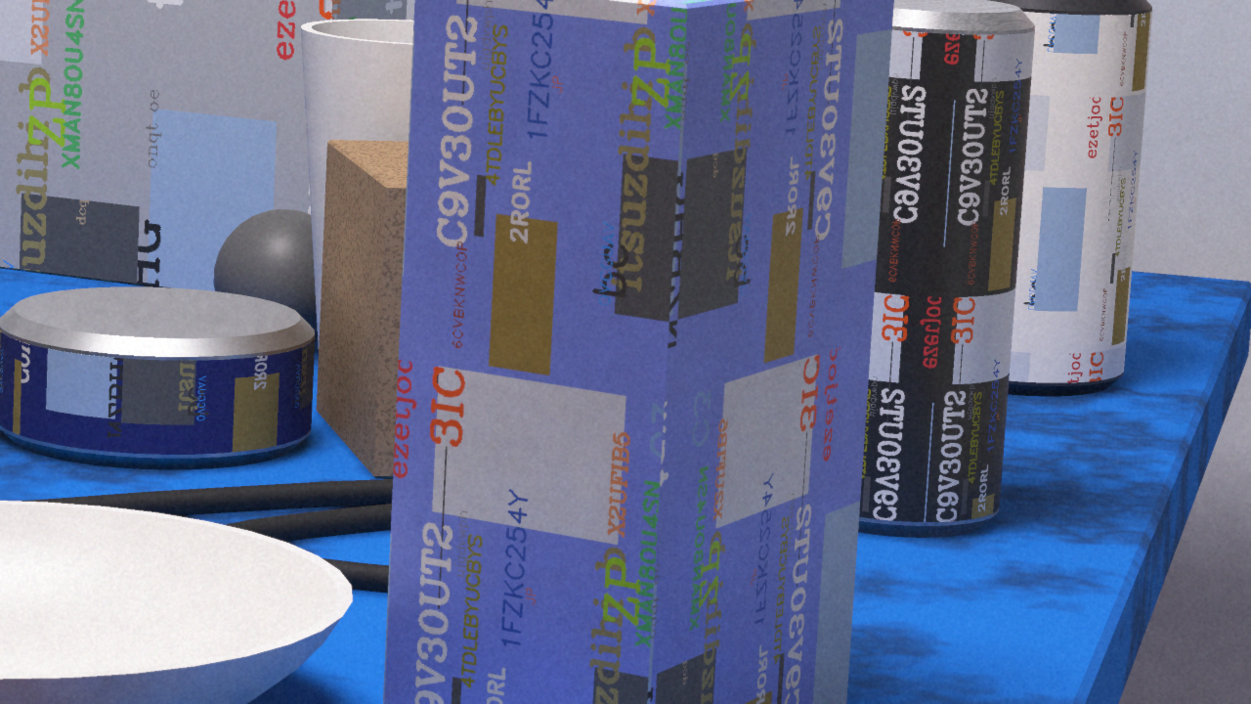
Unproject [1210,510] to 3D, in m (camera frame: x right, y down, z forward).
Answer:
(0.228, 0.062, 1.530)

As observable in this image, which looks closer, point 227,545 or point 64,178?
point 227,545

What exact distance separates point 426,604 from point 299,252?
0.421 metres

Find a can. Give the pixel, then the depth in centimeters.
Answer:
[946, 267], 98.1 centimeters

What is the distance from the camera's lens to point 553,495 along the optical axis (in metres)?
0.753

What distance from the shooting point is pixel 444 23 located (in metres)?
0.751

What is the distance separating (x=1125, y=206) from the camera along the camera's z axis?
1193mm

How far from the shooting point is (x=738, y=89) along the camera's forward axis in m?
0.749

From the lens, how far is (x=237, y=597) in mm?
831

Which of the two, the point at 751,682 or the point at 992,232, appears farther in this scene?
the point at 992,232

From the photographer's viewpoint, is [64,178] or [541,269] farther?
[64,178]

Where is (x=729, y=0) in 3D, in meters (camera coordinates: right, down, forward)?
(0.020, -0.066, 0.741)

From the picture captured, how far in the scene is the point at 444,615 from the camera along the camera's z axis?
769mm

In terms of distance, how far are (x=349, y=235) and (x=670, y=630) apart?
0.331 meters

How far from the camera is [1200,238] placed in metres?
1.513

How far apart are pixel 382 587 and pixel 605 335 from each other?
183 mm

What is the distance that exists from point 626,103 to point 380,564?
0.209m

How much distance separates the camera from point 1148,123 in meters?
1.510
